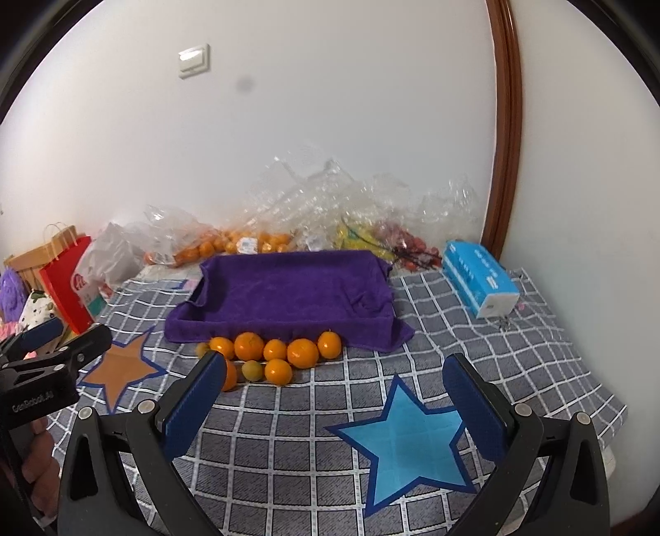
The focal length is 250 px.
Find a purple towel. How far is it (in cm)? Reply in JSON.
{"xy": [288, 292], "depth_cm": 44.8}
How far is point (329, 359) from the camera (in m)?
0.329
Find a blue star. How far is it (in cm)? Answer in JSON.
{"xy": [406, 443], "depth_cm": 22.2}
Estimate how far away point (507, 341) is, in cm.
32.0
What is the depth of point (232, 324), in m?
0.335
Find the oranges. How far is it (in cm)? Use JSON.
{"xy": [303, 352], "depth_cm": 31.0}
